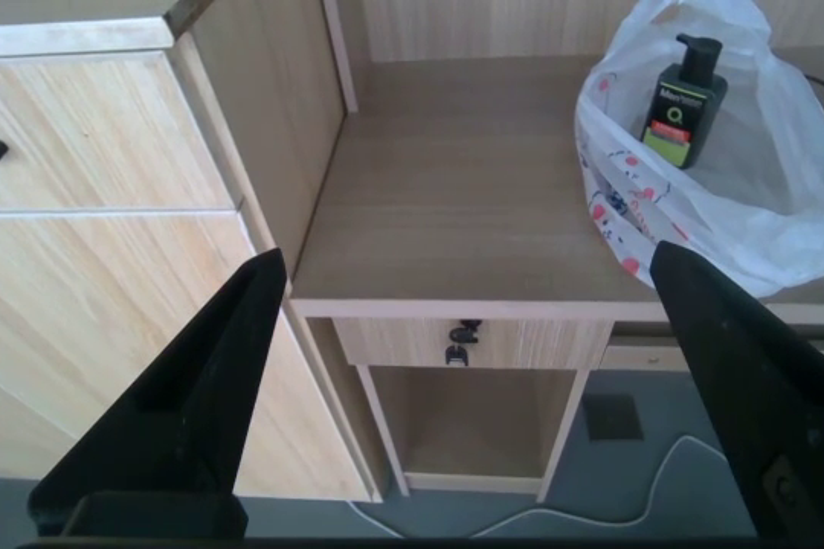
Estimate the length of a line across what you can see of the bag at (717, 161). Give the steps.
True span ≈ 22.5 cm
Edge pixels: (602, 230), (817, 102)
Span in pixels = √((817 − 602)² + (230 − 102)²) = 250 px
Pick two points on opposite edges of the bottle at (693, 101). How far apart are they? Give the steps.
True span ≈ 6.0 cm
Edge pixels: (657, 86), (716, 111)
Span in pixels = √((716 − 657)² + (111 − 86)²) = 64 px
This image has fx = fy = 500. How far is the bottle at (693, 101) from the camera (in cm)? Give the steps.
Distance = focal length × true span / span in pixels = 500 × 6.0 / 64 = 46.9 cm
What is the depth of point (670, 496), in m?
0.949
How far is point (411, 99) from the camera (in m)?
0.652
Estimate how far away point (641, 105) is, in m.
0.523
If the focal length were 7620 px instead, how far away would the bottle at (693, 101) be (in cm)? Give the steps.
Distance = focal length × true span / span in pixels = 7620 × 6.0 / 64 = 714.4 cm
